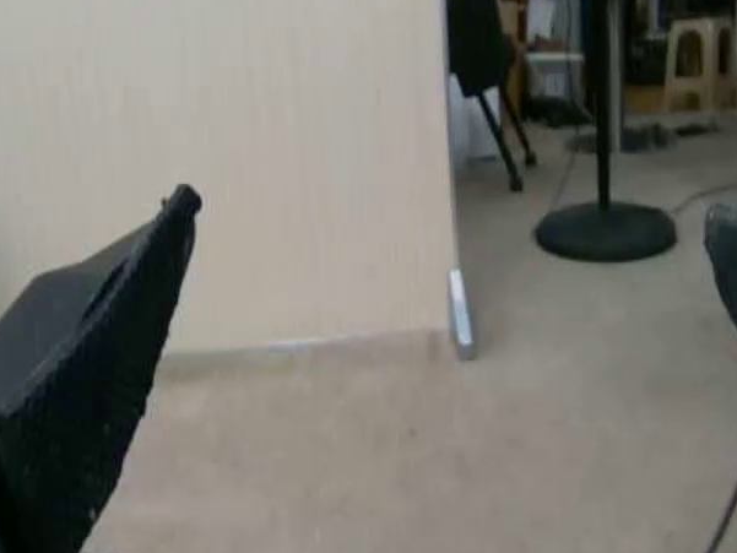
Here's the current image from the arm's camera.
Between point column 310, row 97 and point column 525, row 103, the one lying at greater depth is point column 525, row 103.
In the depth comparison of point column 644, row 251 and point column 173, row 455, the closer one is point column 173, row 455.
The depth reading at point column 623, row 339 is 1.20 m.
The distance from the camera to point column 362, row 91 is 1.23 m.
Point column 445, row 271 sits 1.30 m from the camera.
